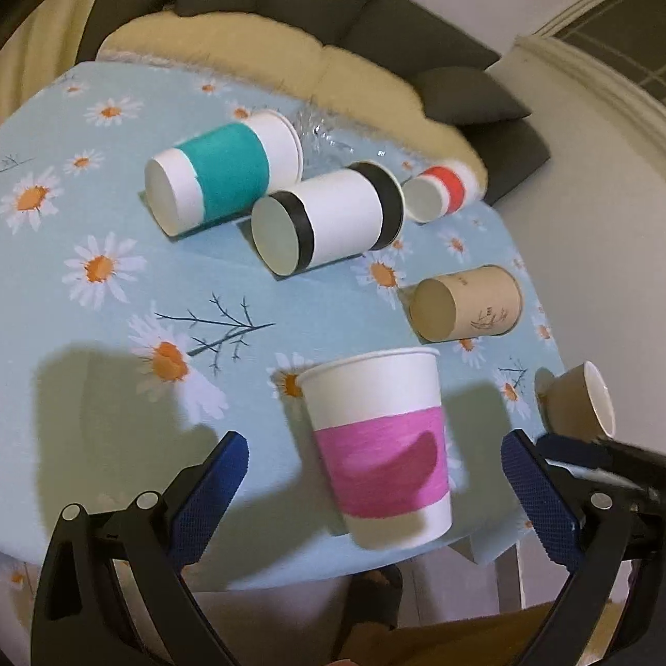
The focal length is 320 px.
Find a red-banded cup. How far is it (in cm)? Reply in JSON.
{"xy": [441, 191], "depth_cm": 31.1}
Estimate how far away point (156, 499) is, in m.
0.06
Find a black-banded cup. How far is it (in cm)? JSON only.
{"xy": [325, 222], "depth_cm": 17.9}
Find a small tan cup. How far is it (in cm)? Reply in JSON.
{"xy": [581, 403], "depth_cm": 29.6}
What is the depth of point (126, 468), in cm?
10.6
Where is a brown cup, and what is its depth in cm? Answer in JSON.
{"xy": [467, 310], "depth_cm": 23.5}
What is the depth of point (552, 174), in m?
0.76
